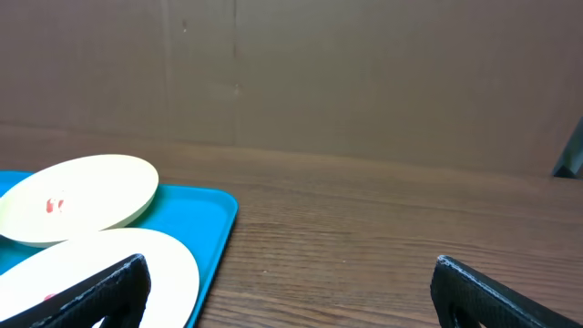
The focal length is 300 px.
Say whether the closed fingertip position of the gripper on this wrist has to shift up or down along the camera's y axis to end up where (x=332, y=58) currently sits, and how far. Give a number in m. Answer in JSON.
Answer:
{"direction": "up", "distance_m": 0.229}

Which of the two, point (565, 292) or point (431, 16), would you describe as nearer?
point (565, 292)

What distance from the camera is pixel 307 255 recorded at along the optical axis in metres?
0.354

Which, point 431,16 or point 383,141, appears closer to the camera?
point 431,16

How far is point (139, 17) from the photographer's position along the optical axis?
56.6cm

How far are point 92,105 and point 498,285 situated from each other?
77.8 cm

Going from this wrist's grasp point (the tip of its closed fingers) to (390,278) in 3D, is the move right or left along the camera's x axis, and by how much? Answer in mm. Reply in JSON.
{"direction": "right", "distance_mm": 113}

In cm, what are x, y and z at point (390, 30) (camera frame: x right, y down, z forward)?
(17.8, -23.3, 51.7)

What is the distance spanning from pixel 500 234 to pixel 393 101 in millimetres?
284

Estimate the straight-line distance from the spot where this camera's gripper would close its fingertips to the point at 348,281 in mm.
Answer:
253

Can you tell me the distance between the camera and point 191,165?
1.795 ft

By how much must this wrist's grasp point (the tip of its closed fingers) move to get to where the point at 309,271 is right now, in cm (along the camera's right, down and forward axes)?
(2.3, 8.7, 23.6)

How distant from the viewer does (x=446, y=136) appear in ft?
1.890

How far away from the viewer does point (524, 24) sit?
0.483 meters

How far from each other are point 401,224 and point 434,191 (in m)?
0.131

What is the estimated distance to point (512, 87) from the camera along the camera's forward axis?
52.3 cm

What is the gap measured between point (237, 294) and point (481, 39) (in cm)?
55.3

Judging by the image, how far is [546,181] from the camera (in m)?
0.552

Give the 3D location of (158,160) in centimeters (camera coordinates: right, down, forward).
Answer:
(-24.6, -0.4, 55.5)

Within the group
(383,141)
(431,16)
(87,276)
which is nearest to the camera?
(87,276)

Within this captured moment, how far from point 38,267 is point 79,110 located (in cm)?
49.0

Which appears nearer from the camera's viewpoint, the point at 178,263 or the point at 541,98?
the point at 178,263

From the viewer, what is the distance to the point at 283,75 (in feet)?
1.884

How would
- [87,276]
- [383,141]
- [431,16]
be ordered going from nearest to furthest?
[87,276] < [431,16] < [383,141]

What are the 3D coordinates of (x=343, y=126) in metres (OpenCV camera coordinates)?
(0.111, -0.074, 0.598)

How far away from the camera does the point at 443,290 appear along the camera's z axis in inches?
3.45

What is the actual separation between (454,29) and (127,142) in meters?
0.666
